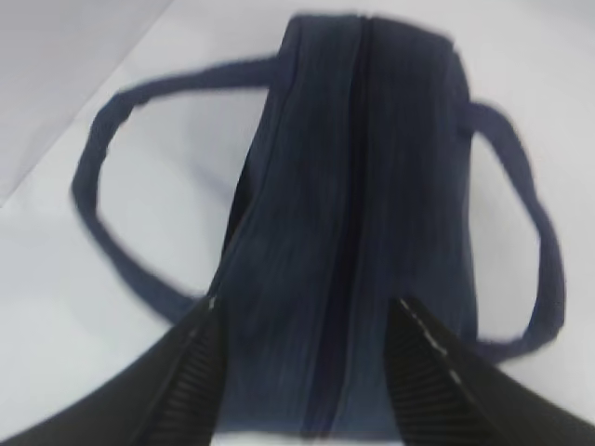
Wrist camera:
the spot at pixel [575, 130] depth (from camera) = 36.9 cm
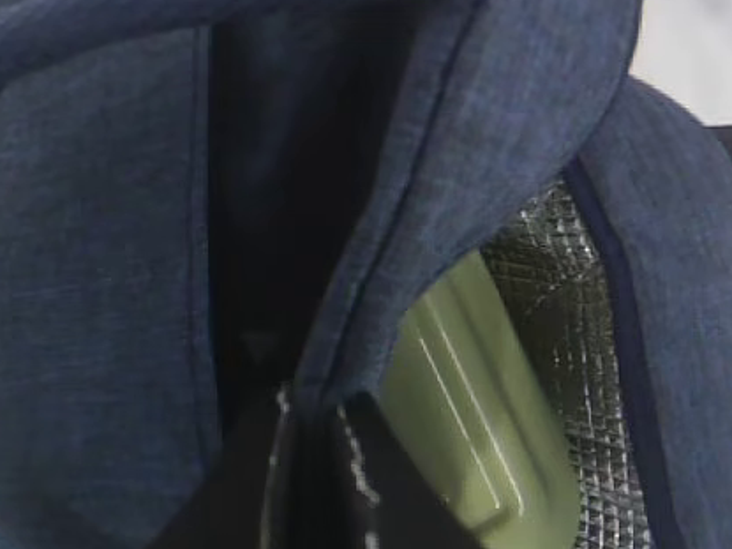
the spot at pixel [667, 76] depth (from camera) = 28.6 cm
